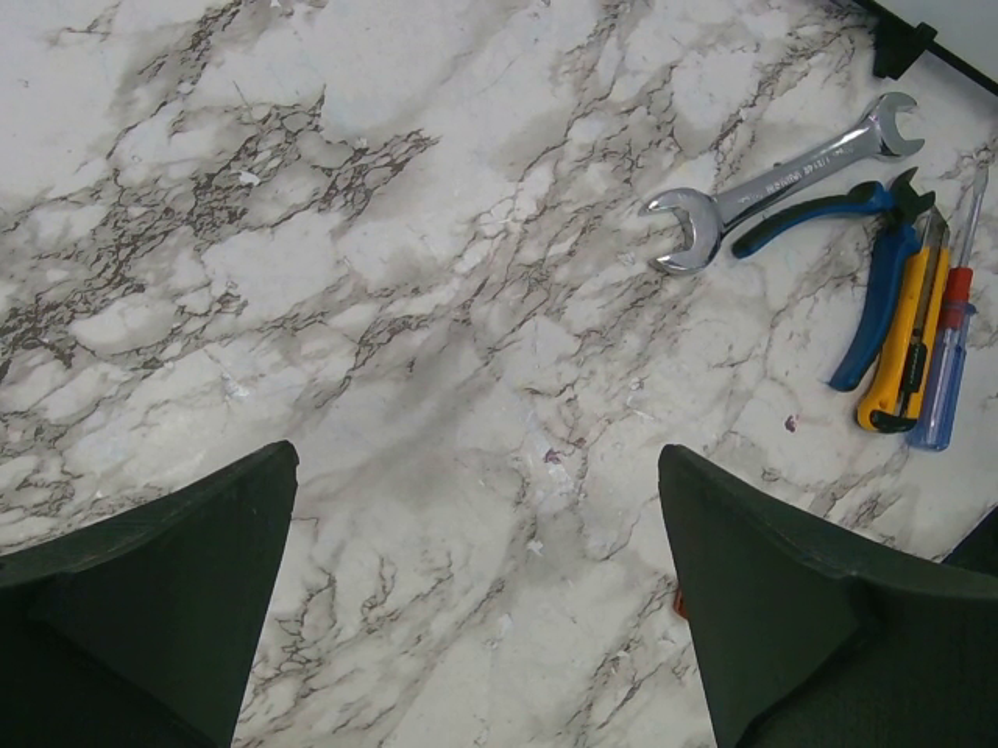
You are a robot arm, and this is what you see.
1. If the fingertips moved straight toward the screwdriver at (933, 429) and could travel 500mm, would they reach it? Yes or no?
yes
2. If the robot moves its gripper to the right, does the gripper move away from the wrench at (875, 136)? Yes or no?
no
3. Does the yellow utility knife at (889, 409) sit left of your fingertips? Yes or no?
no
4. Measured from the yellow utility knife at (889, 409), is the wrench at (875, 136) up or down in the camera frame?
up
